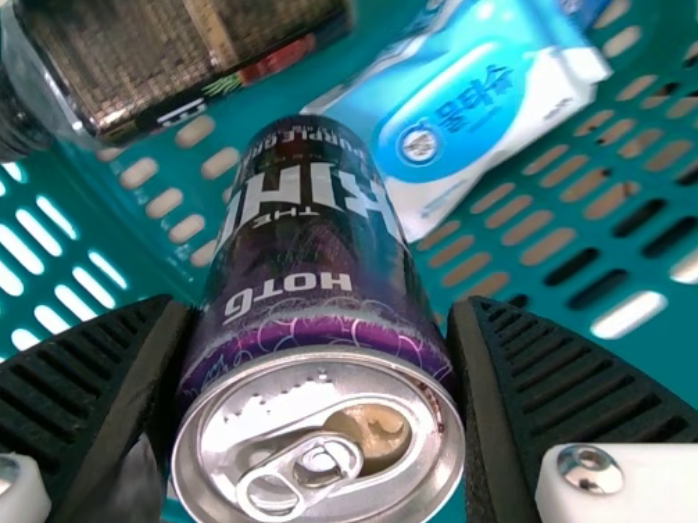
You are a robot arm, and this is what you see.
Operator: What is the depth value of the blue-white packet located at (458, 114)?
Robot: 23.9 centimeters
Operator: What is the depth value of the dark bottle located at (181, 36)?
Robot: 20.2 centimeters
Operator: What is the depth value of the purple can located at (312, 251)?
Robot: 11.5 centimeters
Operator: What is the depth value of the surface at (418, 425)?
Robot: 10.1 centimeters
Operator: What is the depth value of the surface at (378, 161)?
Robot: 24.8 centimeters
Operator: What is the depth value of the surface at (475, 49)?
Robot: 22.9 centimeters
